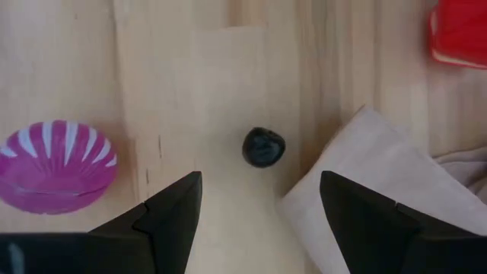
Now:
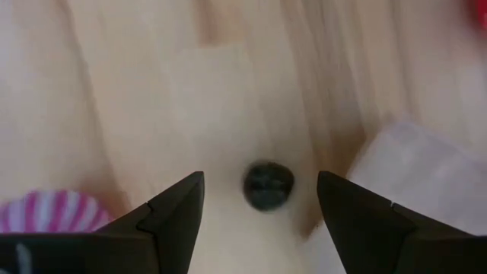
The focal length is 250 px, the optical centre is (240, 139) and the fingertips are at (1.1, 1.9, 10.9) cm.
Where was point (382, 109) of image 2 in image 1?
[356, 104]
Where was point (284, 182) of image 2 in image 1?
[279, 145]
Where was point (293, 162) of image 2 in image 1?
[284, 131]
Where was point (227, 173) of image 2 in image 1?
[229, 134]
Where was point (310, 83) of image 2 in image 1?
[307, 74]
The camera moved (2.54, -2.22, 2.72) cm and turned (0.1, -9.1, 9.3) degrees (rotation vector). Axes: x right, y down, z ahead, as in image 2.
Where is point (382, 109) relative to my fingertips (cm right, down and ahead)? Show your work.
Match in image 1: (356, 104)
Lens distortion: small
With the camera's turn undone = (356, 104) rotated by (-0.1, 9.1, -9.3) degrees = (400, 78)
Shift in y = 78 − 109 = -31 px
Pixels from centre = 78 − 139 = -61 px
Depth = (focal length × move down − pixels from centre × move ahead) ÷ shift = (250 × (-2.22) − (-61) × 2.72) ÷ (-31) = (-555 − (-165.92)) ÷ (-31) = -389.08 ÷ (-31) = 12.6 cm
Right of the camera = (x − centre x) × depth ÷ focal length = (382 − 240) × 12.6 ÷ 250 = 7.2 cm
Down from the camera = (y − centre y) × depth ÷ focal length = (109 − 139) × 12.6 ÷ 250 = -1.5 cm
Offset = (right, down, depth) − fingertips = (7.2, -1.5, 12.6) − (1.1, 1.9, 10.9) = (6.1, -3.4, 1.7) cm
Between the fingers? no
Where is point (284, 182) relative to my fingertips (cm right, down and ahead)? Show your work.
Match in image 1: (279, 145)
Lens distortion: small
With the camera's turn undone = (279, 145) rotated by (-0.1, 9.1, -9.3) degrees = (321, 136)
Shift in y = 136 − 182 = -46 px
Pixels from centre = 136 − 139 = -3 px
Depth = (focal length × move down − pixels from centre × move ahead) ÷ shift = (250 × (-2.22) − (-3) × 2.72) ÷ (-46) = (-555 − (-8.16)) ÷ (-46) = -546.84 ÷ (-46) = 11.9 cm
Right of the camera = (x − centre x) × depth ÷ focal length = (284 − 240) × 11.9 ÷ 250 = 2.1 cm
Down from the camera = (y − centre y) × depth ÷ focal length = (182 − 139) × 11.9 ÷ 250 = 2.0 cm
Offset = (right, down, depth) − fingertips = (2.1, 2.0, 11.9) − (1.1, 1.9, 10.9) = (1.0, 0.1, 1.0) cm
Between the fingers? maybe
